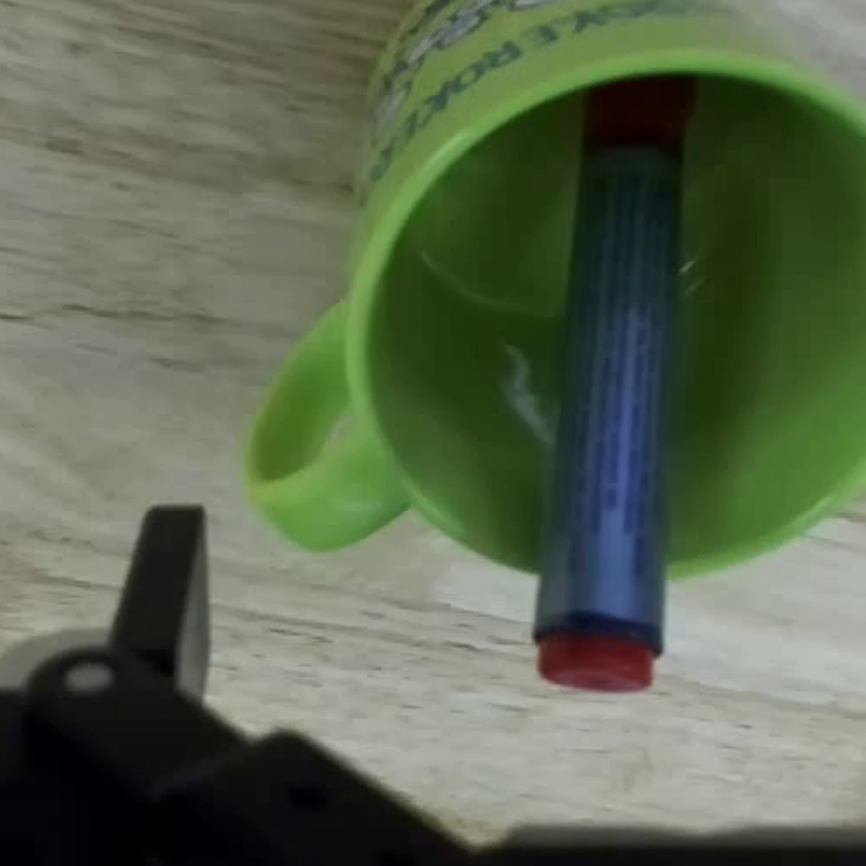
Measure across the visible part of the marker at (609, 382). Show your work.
True span: about 1.6 cm
Opposite edges: (563, 380), (669, 386)
Span in the image = sqrt((669 - 563)^2 + (386 - 380)^2) = 106 px
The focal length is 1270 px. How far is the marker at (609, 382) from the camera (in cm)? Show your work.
Depth = focal length * true span / span in the image = 1270 * 1.6 / 106 = 19.2 cm
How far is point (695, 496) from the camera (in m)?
0.22
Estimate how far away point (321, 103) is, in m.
0.26
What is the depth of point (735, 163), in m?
0.25
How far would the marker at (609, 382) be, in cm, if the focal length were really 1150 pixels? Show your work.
Depth = focal length * true span / span in the image = 1150 * 1.6 / 106 = 17.4 cm
